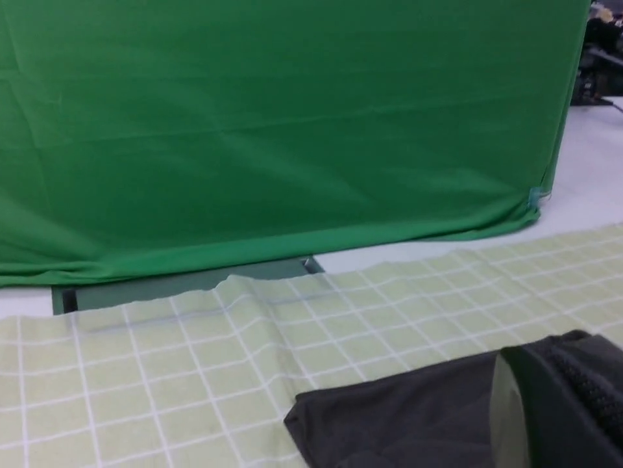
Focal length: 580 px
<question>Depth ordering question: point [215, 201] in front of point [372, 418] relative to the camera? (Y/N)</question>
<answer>N</answer>
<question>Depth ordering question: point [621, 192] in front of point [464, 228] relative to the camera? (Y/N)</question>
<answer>N</answer>
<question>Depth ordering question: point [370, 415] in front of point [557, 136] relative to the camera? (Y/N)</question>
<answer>Y</answer>
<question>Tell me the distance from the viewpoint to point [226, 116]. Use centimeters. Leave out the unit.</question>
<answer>63.9</answer>
